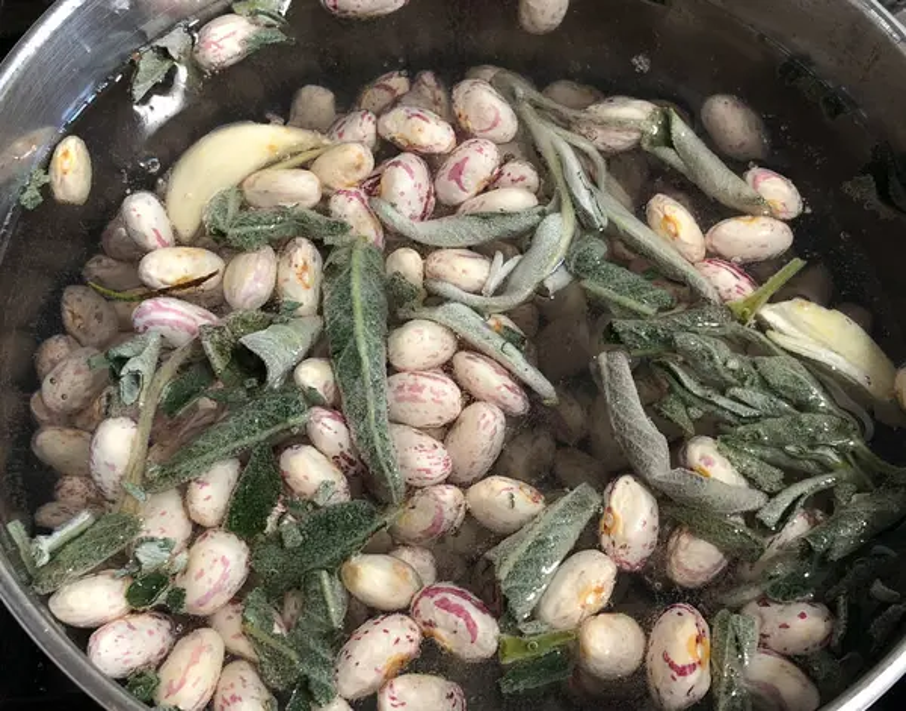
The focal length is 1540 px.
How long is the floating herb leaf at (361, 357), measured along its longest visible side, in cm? 4.6 cm
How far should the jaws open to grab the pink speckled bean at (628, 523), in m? 0.010 m
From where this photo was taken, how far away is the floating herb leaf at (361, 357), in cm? 27.5 cm
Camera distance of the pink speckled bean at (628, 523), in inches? 10.6 in
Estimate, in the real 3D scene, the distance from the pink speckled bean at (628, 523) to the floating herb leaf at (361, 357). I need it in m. 0.056 m
